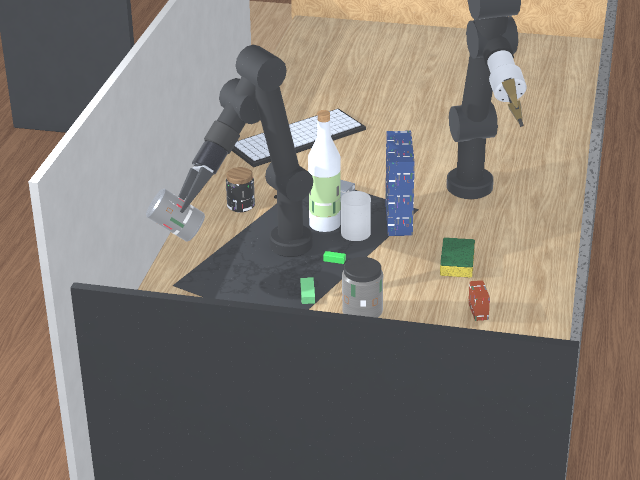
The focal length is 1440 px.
farther of the surface at (588, 35) and the bottle at pixel (324, 179): surface at (588, 35)
estimated depth of the sponge at pixel (457, 257) (feet): 10.8
sensor-to-jar at pixel (362, 287) distance (feet): 10.1
Euclidean distance the surface at (369, 311) to the sponge at pixel (457, 257) (feet): 1.0
the can at pixel (172, 215) observed depth (feet): 10.2
d(the jar at pixel (362, 287), the can at pixel (172, 215)) (feet): 1.4
